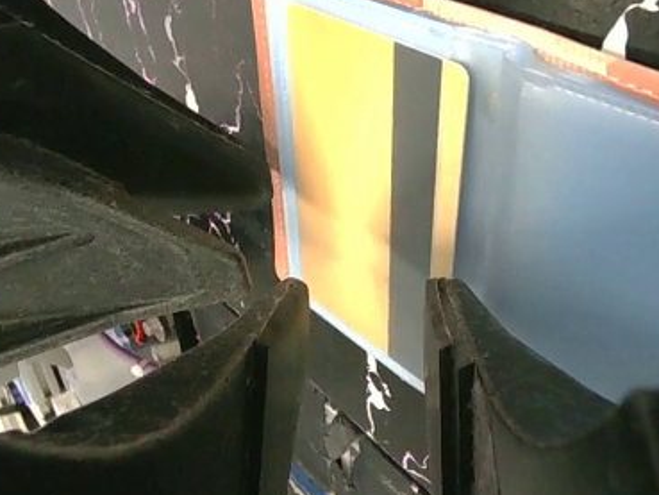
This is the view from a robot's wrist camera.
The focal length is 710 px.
Question: how far away is point <127, 209> from the camera in this shot
(Unit: inches) Digits only.
Answer: 6.0

Question: please estimate depth for point <290, 361>
(Unit: inches) Digits only.
Answer: 4.9

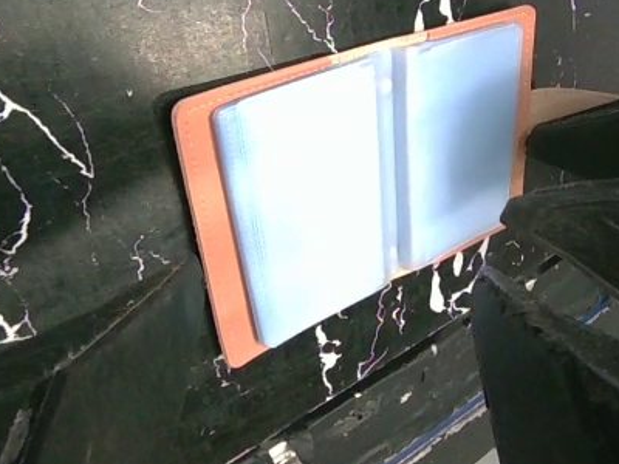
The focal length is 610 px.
Question: how far away is point <76, 93> from the camera in this shot
(Unit: inches) Digits only.
Answer: 6.5

Question: please estimate depth for point <222, 229>
(Unit: inches) Digits only.
Answer: 7.9

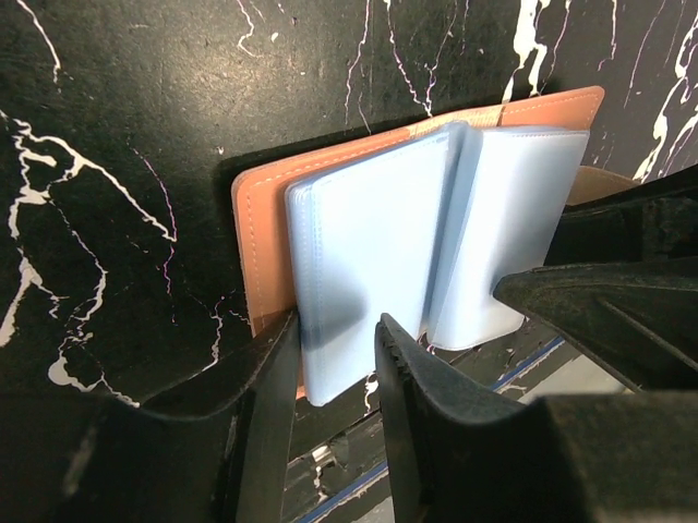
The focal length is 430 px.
Question: how far away is point <304, 399> from the camera in this shot
(Unit: inches) Digits only.
Answer: 7.3

Question: please estimate depth for point <531, 299>
(Unit: inches) Digits only.
Answer: 6.6

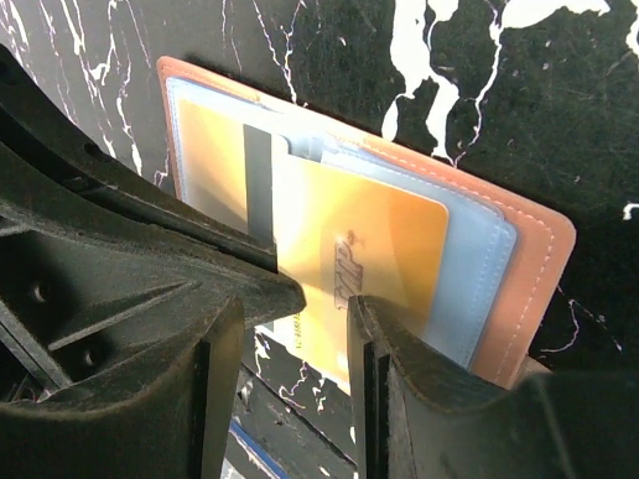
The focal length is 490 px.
Question: how far away is point <117, 274> from the camera in this shot
(Unit: inches) Digits only.
Answer: 5.9

Question: please estimate depth for point <435, 147>
(Unit: inches) Digits only.
Answer: 4.7

